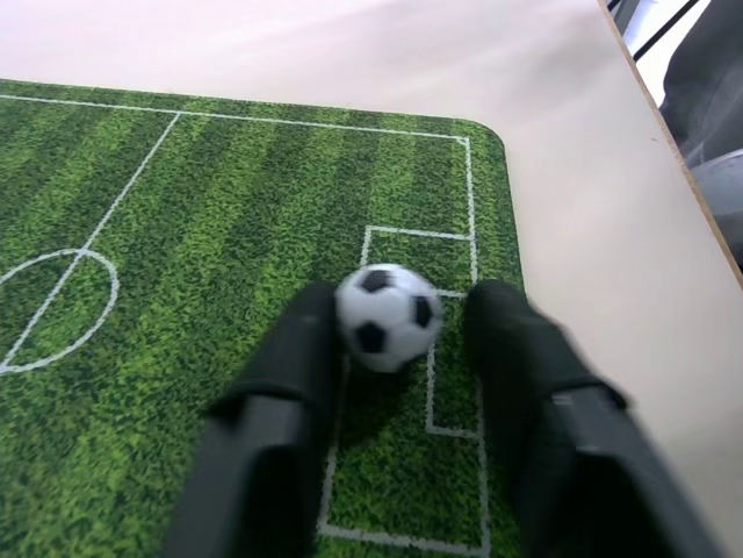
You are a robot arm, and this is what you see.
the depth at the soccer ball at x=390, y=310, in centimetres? 8 cm
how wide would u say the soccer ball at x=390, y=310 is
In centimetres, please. 2 cm
